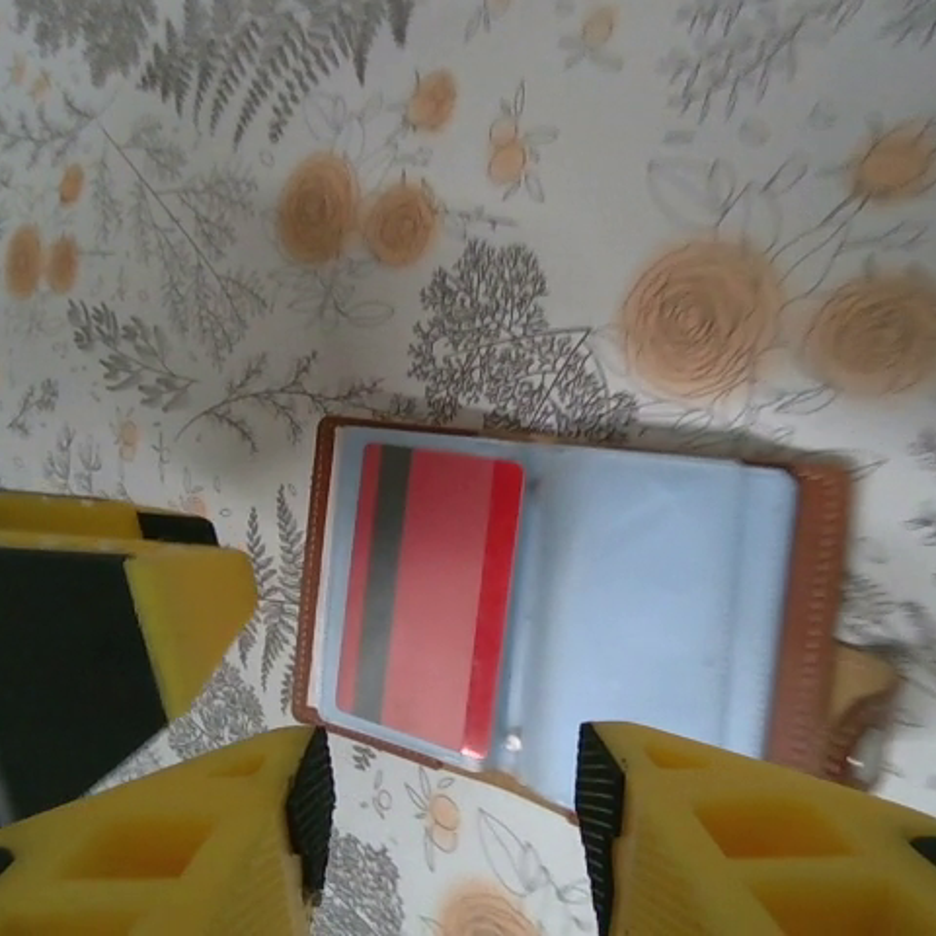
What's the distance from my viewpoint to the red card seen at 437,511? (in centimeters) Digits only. 22.4
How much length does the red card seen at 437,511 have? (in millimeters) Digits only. 85
